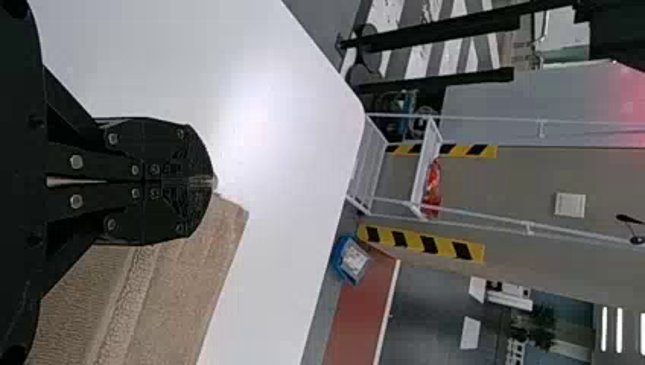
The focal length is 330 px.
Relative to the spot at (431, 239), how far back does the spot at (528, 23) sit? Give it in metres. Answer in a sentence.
It's 5.11 metres farther away.

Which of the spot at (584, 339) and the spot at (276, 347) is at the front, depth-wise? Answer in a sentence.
The spot at (276, 347) is closer.

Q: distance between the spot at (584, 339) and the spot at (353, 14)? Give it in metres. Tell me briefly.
Just about 14.12 metres.

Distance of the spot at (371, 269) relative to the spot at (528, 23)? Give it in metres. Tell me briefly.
Close to 7.36 metres.

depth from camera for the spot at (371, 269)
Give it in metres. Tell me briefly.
Somewhere near 2.54 metres.

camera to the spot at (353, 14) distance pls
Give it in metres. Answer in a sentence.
I'd say 2.02 metres.

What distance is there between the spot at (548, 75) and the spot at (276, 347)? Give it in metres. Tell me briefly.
About 2.31 metres, straight-line.

